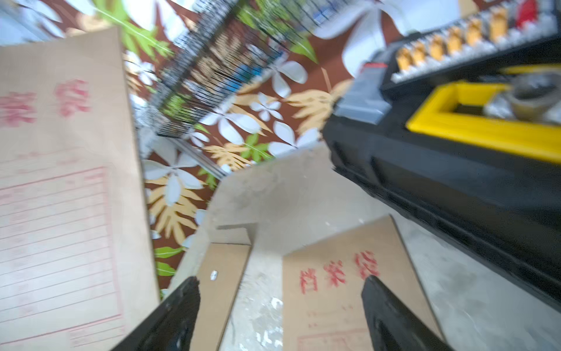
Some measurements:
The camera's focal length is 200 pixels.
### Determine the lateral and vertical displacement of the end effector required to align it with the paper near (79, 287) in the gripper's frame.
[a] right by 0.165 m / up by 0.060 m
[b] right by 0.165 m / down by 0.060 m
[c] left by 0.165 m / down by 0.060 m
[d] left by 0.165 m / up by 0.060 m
[c]

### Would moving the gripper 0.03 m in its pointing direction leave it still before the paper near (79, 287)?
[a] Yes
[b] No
[a]

